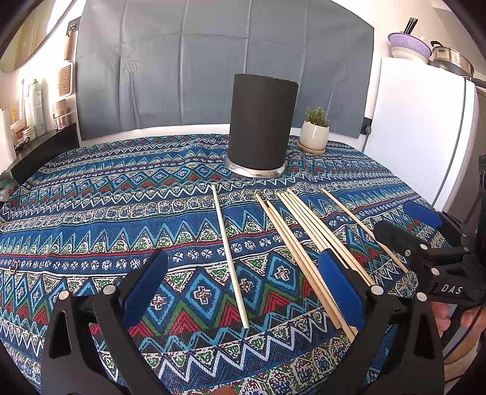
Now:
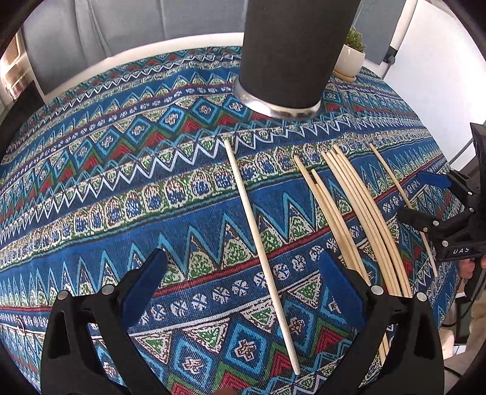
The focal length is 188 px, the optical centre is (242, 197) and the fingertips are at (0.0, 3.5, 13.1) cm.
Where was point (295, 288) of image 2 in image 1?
[245, 259]
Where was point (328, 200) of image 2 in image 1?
[276, 216]
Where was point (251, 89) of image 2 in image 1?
[234, 160]
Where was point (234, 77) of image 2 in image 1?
[226, 154]
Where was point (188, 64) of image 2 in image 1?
[196, 144]
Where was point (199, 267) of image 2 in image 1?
[183, 239]
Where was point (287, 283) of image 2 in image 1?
[240, 254]
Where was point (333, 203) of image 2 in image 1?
[280, 218]
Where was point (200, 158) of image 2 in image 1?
[196, 192]
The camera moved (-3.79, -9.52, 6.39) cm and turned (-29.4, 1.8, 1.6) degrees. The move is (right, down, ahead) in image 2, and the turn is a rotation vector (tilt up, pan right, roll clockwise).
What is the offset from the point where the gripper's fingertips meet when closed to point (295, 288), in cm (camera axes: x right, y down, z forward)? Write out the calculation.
In image 1: (245, 259)
Lens distortion: noticeable, but triangulation still works here
With the camera's turn undone = (245, 259) rotated by (29.4, -1.8, -1.6) degrees = (239, 160)
Parallax in y = 160 - 288 = -128 px
Pixels from centre = 160 - 197 = -37 px
Depth = (focal length * move down - pixels from centre * move ahead) / parallax = (188 * (-9.52) - (-37) * 6.39) / (-128) = (-1789.76 - (-236.43)) / (-128) = -1553.33 / (-128) = 12.1 cm
Right of the camera: about 3.8 cm
Down from the camera: about 6.6 cm
Offset = (right, down, depth) - fingertips = (3.8, 6.6, 12.1) - (0.0, 3.5, 13.1) = (3.8, 3.1, -1.0) cm
If I closed now, would that point be between the fingertips? no
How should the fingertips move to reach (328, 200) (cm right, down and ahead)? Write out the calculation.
In image 1: (276, 216)
Lens distortion: small
With the camera's turn undone = (276, 216) rotated by (29.4, -1.8, -1.6) degrees = (272, 114)
Parallax in y = 114 - 200 = -86 px
Pixels from centre = 114 - 197 = -83 px
Depth = (focal length * move down - pixels from centre * move ahead) / parallax = (188 * (-9.52) - (-83) * 6.39) / (-86) = (-1789.76 - (-530.37)) / (-86) = -1259.39 / (-86) = 14.6 cm
Right of the camera: about 7.2 cm
Down from the camera: about 0.2 cm
Offset = (right, down, depth) - fingertips = (7.2, 0.2, 14.6) - (0.0, 3.5, 13.1) = (7.2, -3.3, 1.5) cm
If I closed now, would that point be between the fingertips? no
